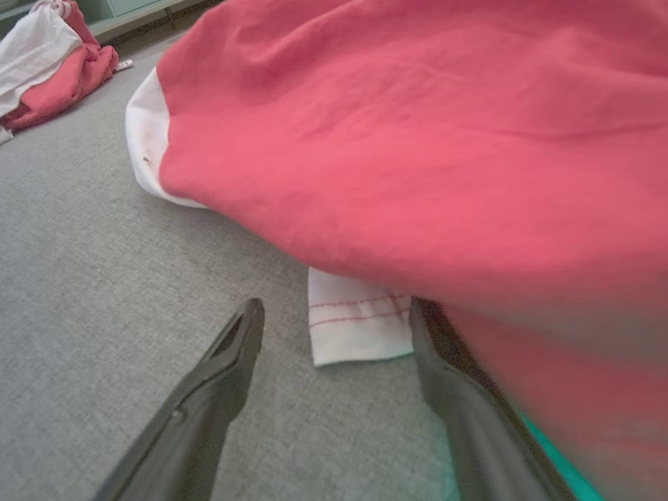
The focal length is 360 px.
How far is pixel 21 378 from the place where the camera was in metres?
0.12

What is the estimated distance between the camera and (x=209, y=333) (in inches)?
4.46

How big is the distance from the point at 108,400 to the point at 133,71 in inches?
14.55

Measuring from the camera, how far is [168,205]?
166 millimetres

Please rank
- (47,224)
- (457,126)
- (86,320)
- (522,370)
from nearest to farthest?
(522,370)
(457,126)
(86,320)
(47,224)

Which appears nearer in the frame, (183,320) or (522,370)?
(522,370)

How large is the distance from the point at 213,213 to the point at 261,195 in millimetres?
57

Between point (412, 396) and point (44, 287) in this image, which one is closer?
point (412, 396)

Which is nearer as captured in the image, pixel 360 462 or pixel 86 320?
pixel 360 462

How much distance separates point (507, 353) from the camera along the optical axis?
81mm

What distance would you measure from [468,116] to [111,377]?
131 millimetres

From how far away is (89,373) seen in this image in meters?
0.11

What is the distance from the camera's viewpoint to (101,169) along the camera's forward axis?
20.5 centimetres

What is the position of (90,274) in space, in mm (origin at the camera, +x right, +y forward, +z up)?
(-99, 144, -10)

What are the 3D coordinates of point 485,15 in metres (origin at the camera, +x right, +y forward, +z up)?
(0.047, 0.116, 0.072)

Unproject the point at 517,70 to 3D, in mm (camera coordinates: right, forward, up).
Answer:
(50, 102, 49)

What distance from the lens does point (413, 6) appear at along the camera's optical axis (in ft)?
0.41

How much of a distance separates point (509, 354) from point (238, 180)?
9.1 centimetres

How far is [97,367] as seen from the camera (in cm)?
11.3

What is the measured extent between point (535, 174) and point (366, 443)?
73 mm

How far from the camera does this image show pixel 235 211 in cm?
11.3

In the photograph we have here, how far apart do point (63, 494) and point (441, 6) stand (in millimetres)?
182

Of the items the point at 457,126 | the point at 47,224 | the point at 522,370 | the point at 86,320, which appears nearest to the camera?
the point at 522,370
